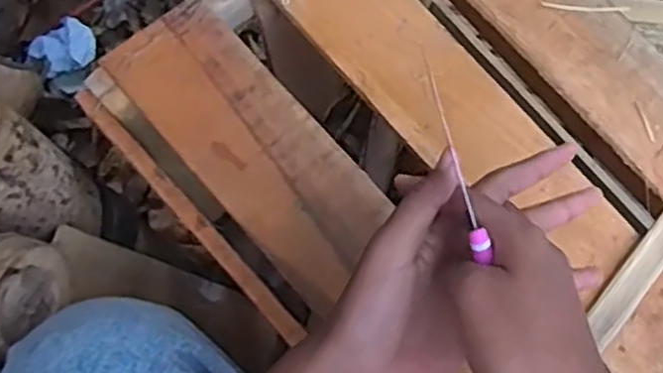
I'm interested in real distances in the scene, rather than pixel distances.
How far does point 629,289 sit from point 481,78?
0.18m

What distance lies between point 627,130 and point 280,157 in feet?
0.84

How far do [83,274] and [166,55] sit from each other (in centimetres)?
16.8

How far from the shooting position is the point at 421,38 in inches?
21.55

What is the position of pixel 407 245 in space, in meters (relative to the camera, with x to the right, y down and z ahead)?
(0.038, 0.028, 0.356)

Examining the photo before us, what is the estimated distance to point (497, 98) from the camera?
20.80 inches

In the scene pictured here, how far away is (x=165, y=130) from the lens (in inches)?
20.78

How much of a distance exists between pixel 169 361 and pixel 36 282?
0.408 ft

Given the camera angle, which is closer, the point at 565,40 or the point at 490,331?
the point at 490,331

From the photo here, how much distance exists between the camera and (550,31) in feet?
1.80

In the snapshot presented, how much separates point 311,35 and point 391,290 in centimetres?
25.6

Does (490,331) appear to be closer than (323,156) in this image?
Yes

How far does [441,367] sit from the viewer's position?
38.1 centimetres

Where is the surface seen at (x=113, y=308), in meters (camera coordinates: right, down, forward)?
(-0.120, 0.067, 0.447)

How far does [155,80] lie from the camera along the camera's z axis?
53.9 cm

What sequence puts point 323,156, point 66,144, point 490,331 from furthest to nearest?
point 66,144
point 323,156
point 490,331

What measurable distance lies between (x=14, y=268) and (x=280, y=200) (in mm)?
161

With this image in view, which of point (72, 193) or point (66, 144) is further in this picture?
point (66, 144)

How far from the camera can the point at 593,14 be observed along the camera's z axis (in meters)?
0.55

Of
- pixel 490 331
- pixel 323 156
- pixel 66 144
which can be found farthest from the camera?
pixel 66 144

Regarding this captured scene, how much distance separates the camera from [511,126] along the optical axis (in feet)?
1.69

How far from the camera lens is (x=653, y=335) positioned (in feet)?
1.63

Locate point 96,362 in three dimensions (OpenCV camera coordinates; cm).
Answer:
(-11.7, 8.9, 41.2)
